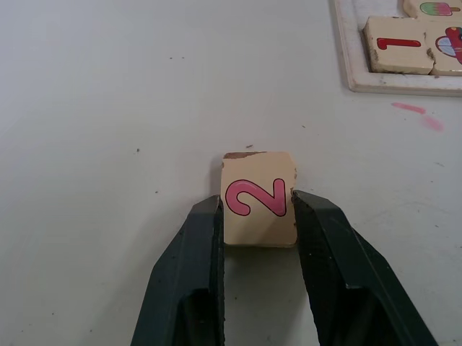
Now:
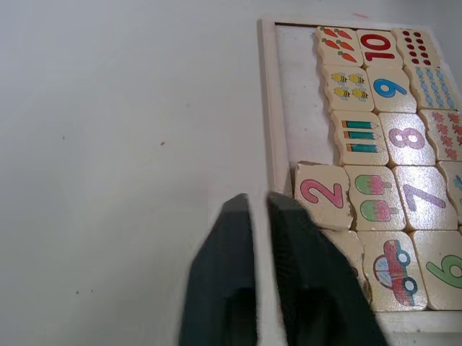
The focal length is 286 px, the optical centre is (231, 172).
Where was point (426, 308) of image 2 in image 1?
out of view
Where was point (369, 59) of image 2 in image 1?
out of view
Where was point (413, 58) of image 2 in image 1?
out of view
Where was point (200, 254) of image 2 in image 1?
on the gripper
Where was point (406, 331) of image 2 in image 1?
out of view
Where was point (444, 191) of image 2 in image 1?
out of view
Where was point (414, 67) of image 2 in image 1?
out of view
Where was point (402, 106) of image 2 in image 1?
out of view
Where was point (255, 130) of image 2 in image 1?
out of view
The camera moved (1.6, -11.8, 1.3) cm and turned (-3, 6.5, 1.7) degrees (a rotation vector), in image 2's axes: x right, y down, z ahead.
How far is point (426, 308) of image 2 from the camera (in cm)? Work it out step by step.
In image 1: out of view, so can't triangulate
Depth ≈ 12.9 cm
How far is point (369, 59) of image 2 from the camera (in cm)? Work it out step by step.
In image 1: out of view, so can't triangulate
Depth ≈ 18.9 cm
